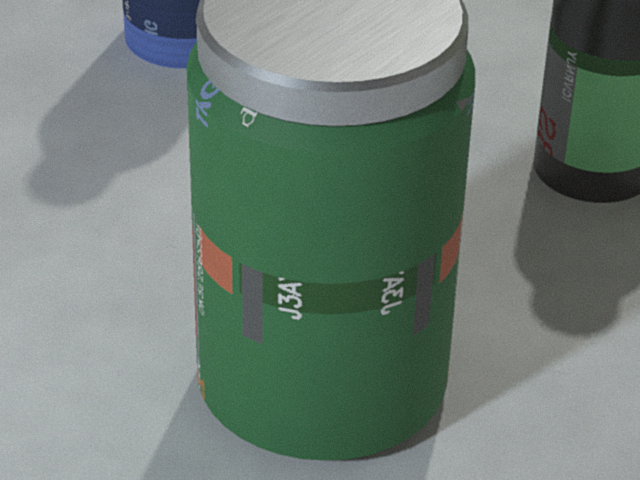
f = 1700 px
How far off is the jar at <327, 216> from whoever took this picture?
The z-distance from the camera to the jar at <327, 216> is 48.1 cm.

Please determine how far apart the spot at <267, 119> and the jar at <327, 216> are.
The jar at <327, 216> lies at a distance from the spot at <267, 119> of about 3.3 cm.

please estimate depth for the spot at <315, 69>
The distance between the lens and the spot at <315, 69> is 46.4 cm.

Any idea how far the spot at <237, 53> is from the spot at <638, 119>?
Measured in 3D, the distance from the spot at <237, 53> to the spot at <638, 119> is 22.2 cm.

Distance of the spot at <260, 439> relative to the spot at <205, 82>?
Measured in 3D, the distance from the spot at <205, 82> to the spot at <260, 439> is 12.4 cm.

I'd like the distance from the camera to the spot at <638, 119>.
From where the picture was taken, the spot at <638, 119> is about 63.9 cm away.

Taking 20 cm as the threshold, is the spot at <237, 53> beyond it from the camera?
yes

